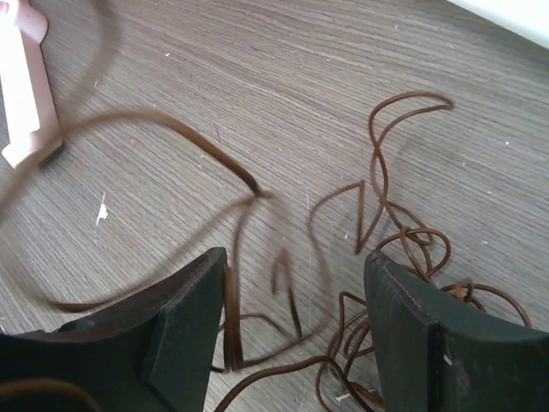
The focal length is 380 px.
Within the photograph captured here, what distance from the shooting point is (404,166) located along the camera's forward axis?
185 millimetres

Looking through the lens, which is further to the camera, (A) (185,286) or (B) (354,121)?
(B) (354,121)

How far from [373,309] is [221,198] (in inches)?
4.82

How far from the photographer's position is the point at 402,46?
0.211m

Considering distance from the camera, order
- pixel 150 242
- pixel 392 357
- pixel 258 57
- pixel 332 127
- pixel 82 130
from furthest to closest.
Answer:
pixel 82 130
pixel 258 57
pixel 150 242
pixel 332 127
pixel 392 357

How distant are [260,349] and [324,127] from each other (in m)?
0.121

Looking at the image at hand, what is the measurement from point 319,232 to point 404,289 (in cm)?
9.5

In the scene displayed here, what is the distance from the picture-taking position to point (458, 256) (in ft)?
0.523

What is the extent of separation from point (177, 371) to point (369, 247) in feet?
0.363

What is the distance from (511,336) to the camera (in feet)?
0.202

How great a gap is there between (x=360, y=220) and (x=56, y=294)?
0.649 ft

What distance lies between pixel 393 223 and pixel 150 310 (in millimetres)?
124

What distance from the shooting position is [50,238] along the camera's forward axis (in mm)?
271

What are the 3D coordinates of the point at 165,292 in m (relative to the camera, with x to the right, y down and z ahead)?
(-0.028, 0.022, 0.100)

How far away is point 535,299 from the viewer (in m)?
0.142

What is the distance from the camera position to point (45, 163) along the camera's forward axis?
30.5 cm

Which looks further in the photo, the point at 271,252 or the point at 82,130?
the point at 82,130

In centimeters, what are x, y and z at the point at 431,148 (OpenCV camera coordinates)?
(7.7, -2.8, 18.2)

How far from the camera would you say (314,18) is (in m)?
0.246

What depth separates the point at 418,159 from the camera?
183mm

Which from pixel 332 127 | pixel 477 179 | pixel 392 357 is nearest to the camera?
pixel 392 357

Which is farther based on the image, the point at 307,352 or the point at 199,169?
the point at 199,169

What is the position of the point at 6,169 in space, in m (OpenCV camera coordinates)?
(-0.218, -0.029, 0.323)
